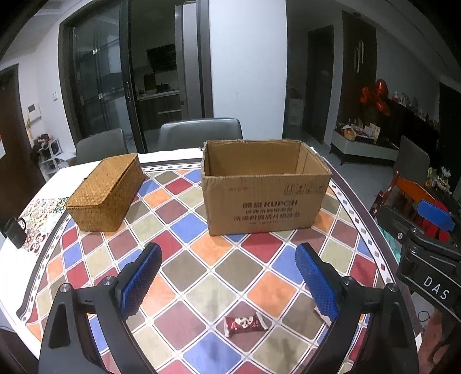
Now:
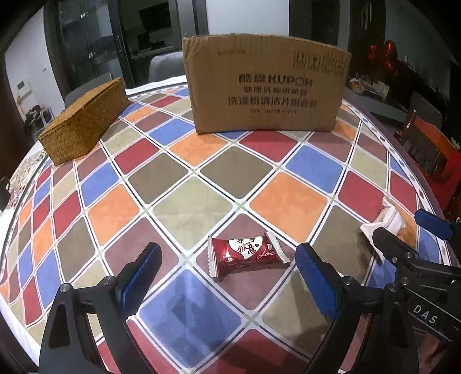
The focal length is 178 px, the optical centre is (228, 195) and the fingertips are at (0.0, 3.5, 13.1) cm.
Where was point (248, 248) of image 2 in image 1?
[245, 322]
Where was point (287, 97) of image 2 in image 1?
[277, 213]
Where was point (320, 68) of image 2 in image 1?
[305, 191]
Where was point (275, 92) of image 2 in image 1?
[268, 212]
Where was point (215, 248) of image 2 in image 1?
[227, 322]
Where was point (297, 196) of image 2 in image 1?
[277, 288]
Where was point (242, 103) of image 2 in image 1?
[244, 219]
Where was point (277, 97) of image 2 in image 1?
[270, 214]
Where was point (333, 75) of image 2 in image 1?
[315, 193]
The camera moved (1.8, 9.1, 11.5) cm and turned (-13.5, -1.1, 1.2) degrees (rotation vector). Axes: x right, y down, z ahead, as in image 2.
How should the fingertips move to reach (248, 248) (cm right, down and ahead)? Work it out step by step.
Match in image 1: (245, 322)
Lens distortion: too large to triangulate
Depth ≈ 13.2 cm
Right of the camera = (x - centre x) * depth / focal length = (248 - 228) * 13.2 / 178 = 1.5 cm
Down from the camera = (y - centre y) * depth / focal length = (248 - 195) * 13.2 / 178 = 3.9 cm
From the fingertips = (right, down, depth) - fingertips = (1.5, 3.9, 13.2) - (0.0, 3.5, 13.1) = (1.5, 0.4, 0.1) cm
Between the fingers? yes
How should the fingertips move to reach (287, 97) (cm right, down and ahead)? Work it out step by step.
Match in image 1: (277, 213)
Lens distortion: too large to triangulate
Depth ≈ 20.8 cm
Right of the camera ≈ 8.2 cm
Down from the camera ≈ -13.6 cm
From the fingertips = (right, down, depth) - fingertips = (8.2, -13.6, 20.8) - (0.0, 3.5, 13.1) = (8.2, -17.1, 7.7) cm
Between the fingers? no
